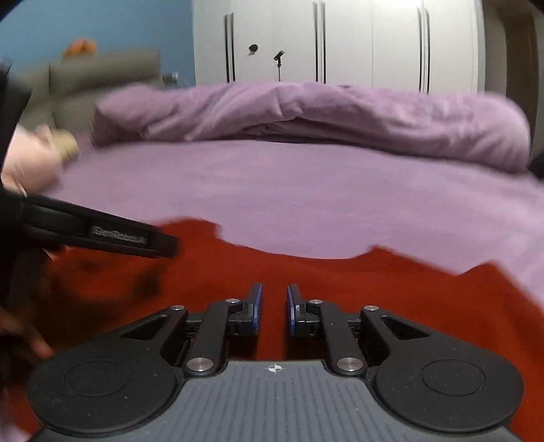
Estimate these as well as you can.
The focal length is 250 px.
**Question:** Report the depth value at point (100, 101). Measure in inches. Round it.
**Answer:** ~29 inches.

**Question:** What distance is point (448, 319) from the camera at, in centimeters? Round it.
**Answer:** ~14 centimeters.

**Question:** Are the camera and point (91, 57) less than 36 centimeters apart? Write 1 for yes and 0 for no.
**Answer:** 0

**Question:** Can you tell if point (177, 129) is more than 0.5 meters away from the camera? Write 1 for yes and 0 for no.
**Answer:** 1

